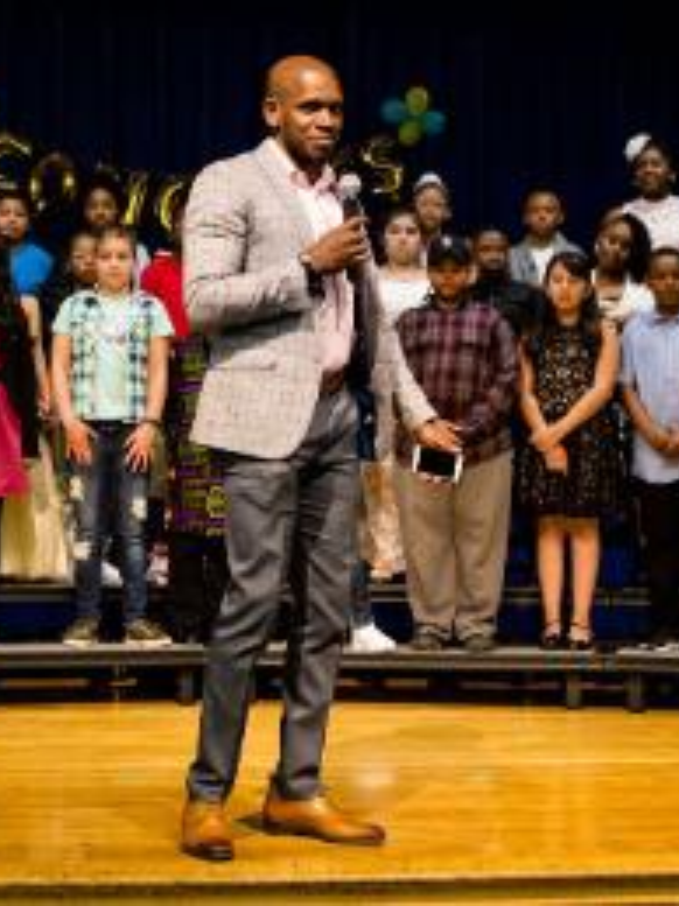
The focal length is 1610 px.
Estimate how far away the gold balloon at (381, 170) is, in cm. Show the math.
Edges: (381, 133), (381, 197)
Real size ≈ 35.2 cm
Apparent size = 197 − 133 = 64 px
Distance from the camera = focal length × real size ÷ apparent size = 1610 × 35.2 ÷ 64 = 885.5 cm
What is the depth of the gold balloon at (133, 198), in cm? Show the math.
Edges: (137, 170), (132, 226)
Real size ≈ 30.2 cm
Apparent size = √((137 − 132)² + (226 − 170)²) = 56 px
Distance from the camera = focal length × real size ÷ apparent size = 1610 × 30.2 ÷ 56 = 868.2 cm
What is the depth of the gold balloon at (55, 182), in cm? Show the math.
Edges: (52, 150), (52, 212)
Real size ≈ 32.5 cm
Apparent size = 212 − 150 = 62 px
Distance from the camera = focal length × real size ÷ apparent size = 1610 × 32.5 ÷ 62 = 844.0 cm
